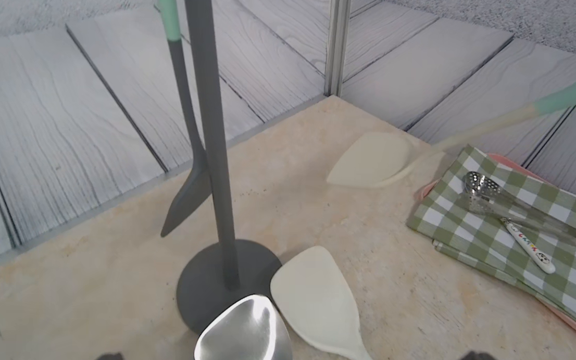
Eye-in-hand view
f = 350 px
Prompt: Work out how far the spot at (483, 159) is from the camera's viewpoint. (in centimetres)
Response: 60.1 cm

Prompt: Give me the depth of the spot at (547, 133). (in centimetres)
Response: 57.6 cm

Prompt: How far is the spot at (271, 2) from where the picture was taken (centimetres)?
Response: 63.6 cm

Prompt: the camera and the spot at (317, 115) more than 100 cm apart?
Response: no

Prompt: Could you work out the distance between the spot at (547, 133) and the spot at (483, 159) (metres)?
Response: 0.102 m

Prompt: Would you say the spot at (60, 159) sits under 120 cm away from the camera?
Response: yes

